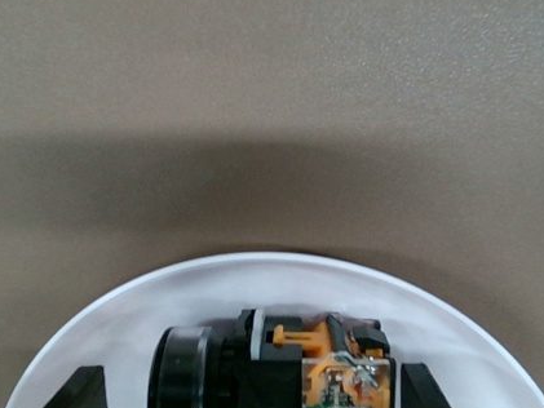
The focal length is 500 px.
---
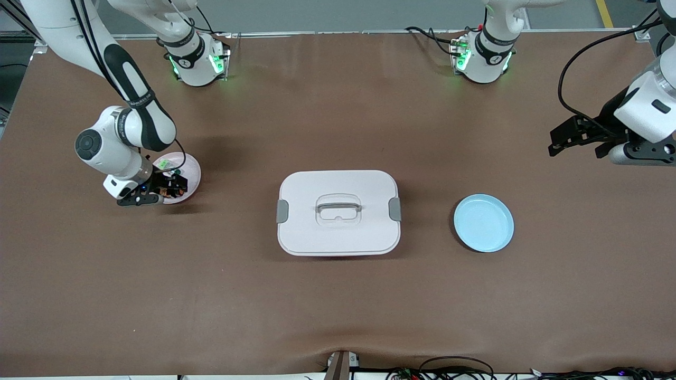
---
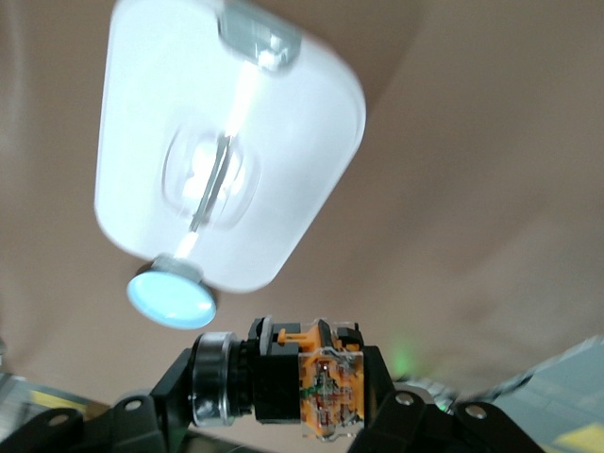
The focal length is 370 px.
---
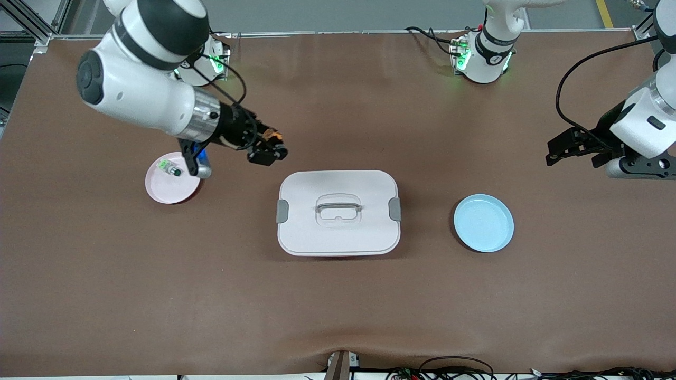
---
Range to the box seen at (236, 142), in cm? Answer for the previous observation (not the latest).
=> 35.9
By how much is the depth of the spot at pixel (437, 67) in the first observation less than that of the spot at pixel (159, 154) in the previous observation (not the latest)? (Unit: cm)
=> 23.4
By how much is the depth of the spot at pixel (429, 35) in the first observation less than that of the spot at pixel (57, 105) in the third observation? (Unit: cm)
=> 38.5
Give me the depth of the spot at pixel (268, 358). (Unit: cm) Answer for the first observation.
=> 13.6
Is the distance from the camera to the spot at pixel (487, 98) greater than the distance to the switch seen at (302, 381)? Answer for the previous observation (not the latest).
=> yes
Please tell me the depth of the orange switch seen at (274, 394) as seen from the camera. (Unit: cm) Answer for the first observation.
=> 13.5
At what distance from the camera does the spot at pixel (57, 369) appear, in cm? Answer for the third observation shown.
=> 112.5
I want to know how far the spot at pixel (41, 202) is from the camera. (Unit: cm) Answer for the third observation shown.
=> 66.1
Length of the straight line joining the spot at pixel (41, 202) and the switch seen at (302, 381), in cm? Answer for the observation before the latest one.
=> 72.1
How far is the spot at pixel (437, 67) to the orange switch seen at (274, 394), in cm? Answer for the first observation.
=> 10.3
